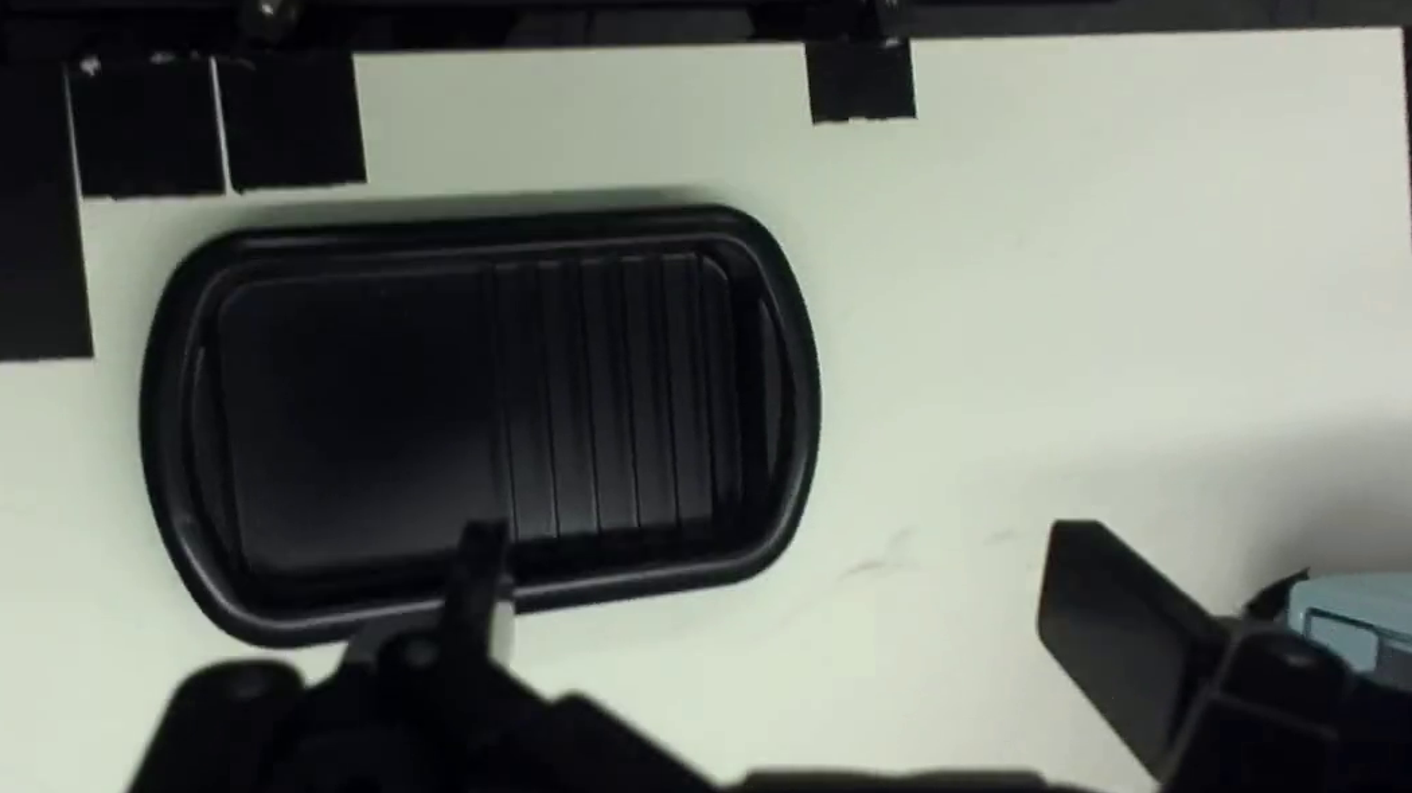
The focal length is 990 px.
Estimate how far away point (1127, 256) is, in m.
0.48
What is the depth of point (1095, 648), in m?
0.14
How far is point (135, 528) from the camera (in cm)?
38.3
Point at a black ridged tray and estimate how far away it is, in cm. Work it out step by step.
Pixel: (480, 405)
Endpoints: (142, 445), (819, 399)
Size in the image = sqrt((819 - 142)^2 + (445 - 399)^2) = 679 px
Physical size ≈ 26.8 cm
Depth = focal length * physical size / size in the image = 990 * 26.8 / 679 = 39.1 cm
